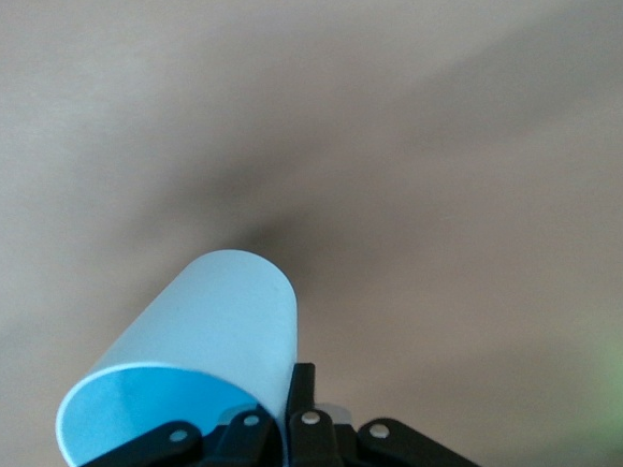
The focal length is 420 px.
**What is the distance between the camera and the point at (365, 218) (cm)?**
32.3 centimeters

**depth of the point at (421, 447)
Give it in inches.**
4.0 inches

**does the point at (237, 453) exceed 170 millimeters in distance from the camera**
No

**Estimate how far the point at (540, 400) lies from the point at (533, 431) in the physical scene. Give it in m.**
0.046 meters

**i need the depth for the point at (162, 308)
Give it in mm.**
151 millimeters

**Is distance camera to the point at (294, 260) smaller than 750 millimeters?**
Yes

